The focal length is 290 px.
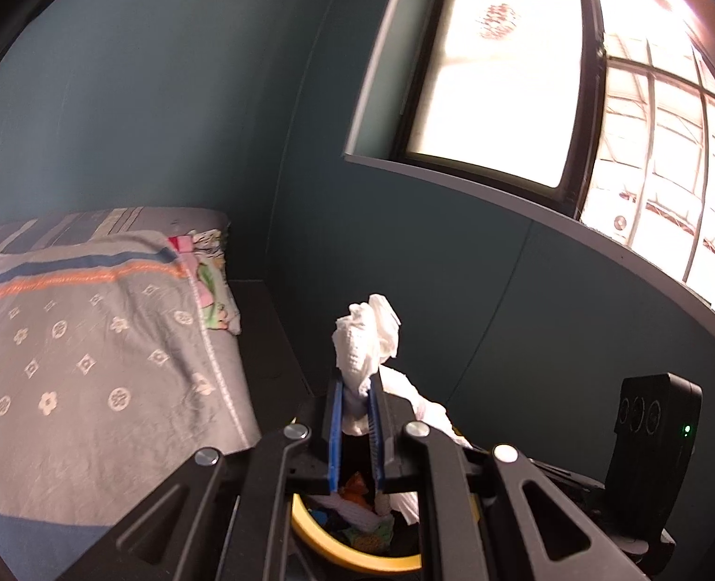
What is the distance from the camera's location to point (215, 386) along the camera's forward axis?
41.1cm

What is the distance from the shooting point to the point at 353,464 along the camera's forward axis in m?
0.453

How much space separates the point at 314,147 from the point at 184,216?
728mm

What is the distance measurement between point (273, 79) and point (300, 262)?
1.088 meters

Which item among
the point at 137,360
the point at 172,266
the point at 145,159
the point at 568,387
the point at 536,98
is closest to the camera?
the point at 568,387

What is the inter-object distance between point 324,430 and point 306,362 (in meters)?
1.091

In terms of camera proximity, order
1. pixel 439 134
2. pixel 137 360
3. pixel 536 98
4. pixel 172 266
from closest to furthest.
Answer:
1. pixel 137 360
2. pixel 536 98
3. pixel 172 266
4. pixel 439 134

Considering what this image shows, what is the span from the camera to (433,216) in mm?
539

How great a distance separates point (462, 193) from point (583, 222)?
0.851ft

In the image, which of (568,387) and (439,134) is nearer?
(568,387)

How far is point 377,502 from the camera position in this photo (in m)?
0.411

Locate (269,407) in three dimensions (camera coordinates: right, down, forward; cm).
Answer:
(-32.1, 42.3, 95.5)

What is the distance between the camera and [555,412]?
311 millimetres

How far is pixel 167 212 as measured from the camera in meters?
1.220

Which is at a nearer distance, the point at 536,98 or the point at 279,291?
the point at 536,98

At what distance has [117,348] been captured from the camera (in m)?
0.393

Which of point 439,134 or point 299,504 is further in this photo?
point 439,134

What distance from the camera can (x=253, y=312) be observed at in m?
1.465

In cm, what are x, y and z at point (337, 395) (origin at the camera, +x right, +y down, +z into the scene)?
(-0.7, 3.7, 9.6)

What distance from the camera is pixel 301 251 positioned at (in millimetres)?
1182

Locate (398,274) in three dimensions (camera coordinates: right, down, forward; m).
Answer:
(0.091, -0.036, 0.634)

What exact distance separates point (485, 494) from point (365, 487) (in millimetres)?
492

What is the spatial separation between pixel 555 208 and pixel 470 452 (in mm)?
576
